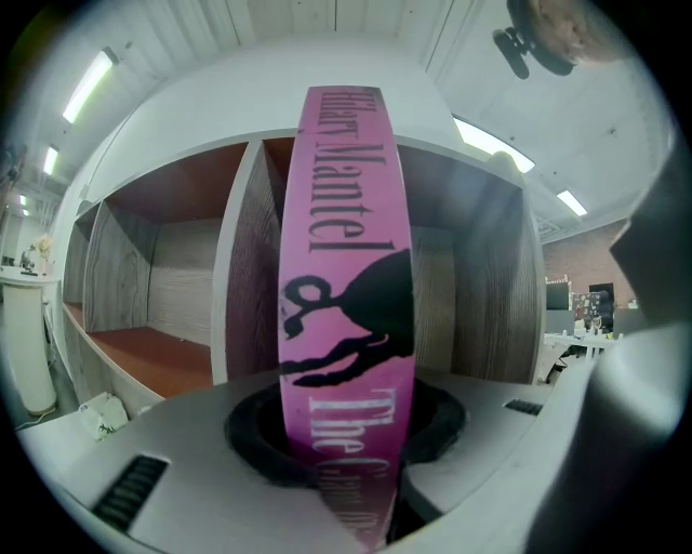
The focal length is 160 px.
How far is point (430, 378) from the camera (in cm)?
6.6
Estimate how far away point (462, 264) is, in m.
0.212
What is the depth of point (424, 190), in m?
0.149
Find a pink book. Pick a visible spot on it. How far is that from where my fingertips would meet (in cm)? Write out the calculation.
Where the fingertips would meet: at (358, 352), depth ≈ 11.0 cm
Pink book: at (347, 272), depth ≈ 5.9 cm
Forward = object depth - fingertip depth = 5.9 - 11.0 = -5.1 cm
Right of the fingertips ≈ -0.8 cm
Down from the fingertips ≈ -5.5 cm
Distance = √(forward² + right² + down²) = √((-5.1)² + (-0.8)² + (-5.5)²) = 7.5 cm
